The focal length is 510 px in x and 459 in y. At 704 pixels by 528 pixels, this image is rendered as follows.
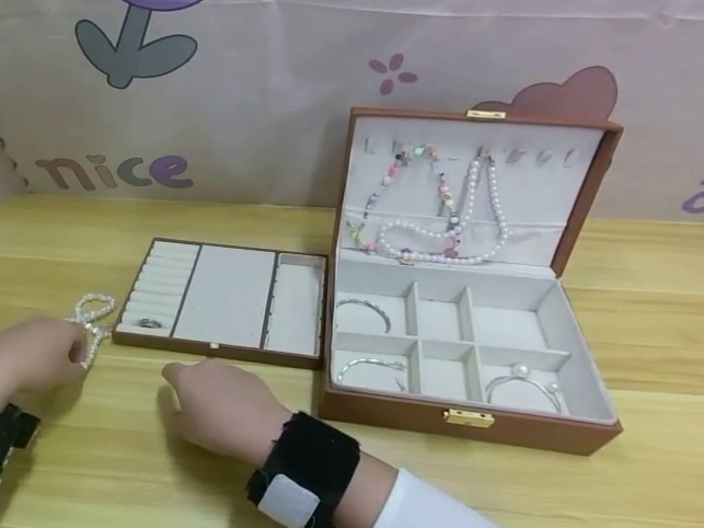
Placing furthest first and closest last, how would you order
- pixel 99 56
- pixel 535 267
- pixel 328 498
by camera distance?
pixel 535 267 > pixel 99 56 > pixel 328 498

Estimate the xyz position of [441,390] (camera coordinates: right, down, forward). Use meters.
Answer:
(0.080, 0.132, 0.520)

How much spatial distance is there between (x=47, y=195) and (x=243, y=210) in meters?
0.28

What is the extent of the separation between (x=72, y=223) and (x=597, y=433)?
593 mm

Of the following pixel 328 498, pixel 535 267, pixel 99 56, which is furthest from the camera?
pixel 535 267

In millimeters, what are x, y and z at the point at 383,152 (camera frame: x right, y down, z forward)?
(30, -122, 510)

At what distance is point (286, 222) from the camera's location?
0.67 m

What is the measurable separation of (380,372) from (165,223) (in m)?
0.32

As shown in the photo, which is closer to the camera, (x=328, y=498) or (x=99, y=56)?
(x=328, y=498)

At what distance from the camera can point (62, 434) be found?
417 mm

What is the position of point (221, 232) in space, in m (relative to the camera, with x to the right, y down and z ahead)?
(-0.161, -0.043, 0.617)

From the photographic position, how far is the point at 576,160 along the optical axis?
52.8 centimetres

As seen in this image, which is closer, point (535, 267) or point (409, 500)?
point (409, 500)

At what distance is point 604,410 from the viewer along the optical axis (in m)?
0.47

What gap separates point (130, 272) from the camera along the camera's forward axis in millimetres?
540

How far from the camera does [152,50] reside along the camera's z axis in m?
0.46

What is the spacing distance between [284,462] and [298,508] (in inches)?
1.17

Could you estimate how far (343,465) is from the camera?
0.33m

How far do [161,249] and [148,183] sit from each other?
12.5 centimetres

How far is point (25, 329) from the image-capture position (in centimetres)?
36.5

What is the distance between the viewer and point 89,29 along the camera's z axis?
432mm

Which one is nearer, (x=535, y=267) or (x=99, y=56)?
(x=99, y=56)

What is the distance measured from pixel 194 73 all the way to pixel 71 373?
345 mm
